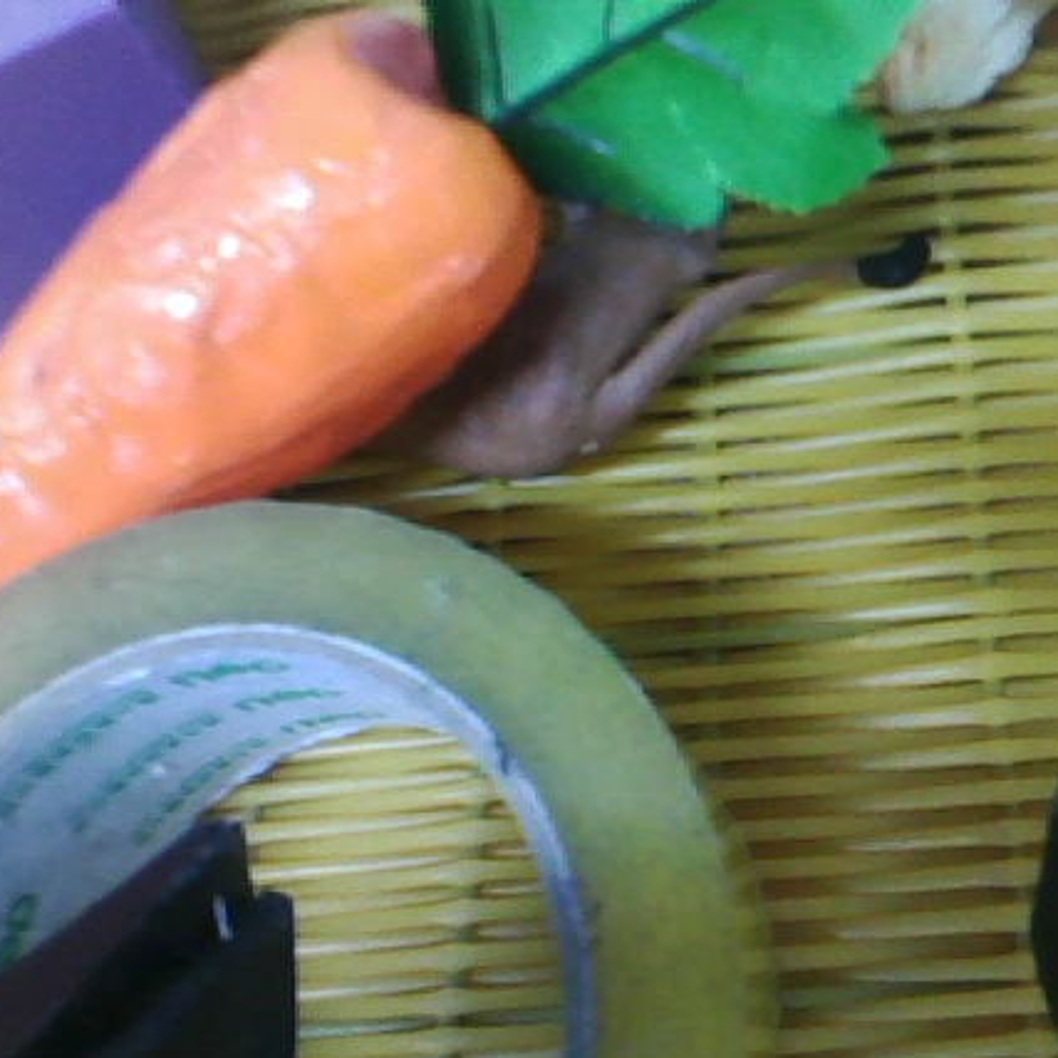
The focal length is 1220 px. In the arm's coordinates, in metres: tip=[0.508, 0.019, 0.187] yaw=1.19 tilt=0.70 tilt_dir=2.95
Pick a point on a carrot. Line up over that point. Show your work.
Carrot: at (325, 236)
Where the gripper would land: (665, 903)
Offset right in the image ≈ -0.034 m
Offset up in the image ≈ 0.071 m
Image right, in the arm's axes = (cos(yaw), sin(yaw)) = (cos(1.19), sin(1.19)) = (0.372, 0.928)
Image up, in the arm's axes = (-sin(yaw), cos(yaw)) = (-0.928, 0.372)
Move = offset right × image right + offset up × image up = -0.034 × (0.372, 0.928) + 0.071 × (-0.928, 0.372) = (-0.079, -0.005) m
Goal = tip + move = (0.508, 0.019) + (-0.079, -0.005) = (0.429, 0.014) m
Length of the move = √((-0.079)² + (-0.005)²) = 0.079 m
Already lined up (within 0.02 m)? 0.079 ≥ 0.02, so no
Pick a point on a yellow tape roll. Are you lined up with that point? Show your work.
Yellow tape roll: at (60, 732)
Where the gripper would land: (665, 903)
Offset right in the image ≈ -0.070 m
Offset up in the image ≈ 0.022 m
Image right, in the arm's axes = (cos(yaw), sin(yaw)) = (cos(1.19), sin(1.19)) = (0.372, 0.928)
Image up, in the arm's axes = (-sin(yaw), cos(yaw)) = (-0.928, 0.372)
Move = offset right × image right + offset up × image up = -0.070 × (0.372, 0.928) + 0.022 × (-0.928, 0.372) = (-0.046, -0.057) m
Goal = tip + move = (0.508, 0.019) + (-0.046, -0.057) = (0.462, -0.038) m
Length of the move = √((-0.046)² + (-0.057)²) = 0.073 m
Lined up (within 0.02 m)? 0.073 ≥ 0.02, so no
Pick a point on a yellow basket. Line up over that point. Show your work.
Yellow basket: at (992, 519)
Where the gripper would land: (665, 903)
Offset right in the image ≈ 0.041 m
Offset up in the image ≈ 0.055 m
Image right, in the arm's axes = (cos(yaw), sin(yaw)) = (cos(1.19), sin(1.19)) = (0.372, 0.928)
Image up, in the arm's axes = (-sin(yaw), cos(yaw)) = (-0.928, 0.372)
Move = offset right × image right + offset up × image up = 0.041 × (0.372, 0.928) + 0.055 × (-0.928, 0.372) = (-0.036, 0.059) m
Goal = tip + move = (0.508, 0.019) + (-0.036, 0.059) = (0.472, 0.078) m
Length of the move = √((-0.036)² + 0.059²) = 0.069 m
Already lined up (within 0.02 m)? 0.069 ≥ 0.02, so no
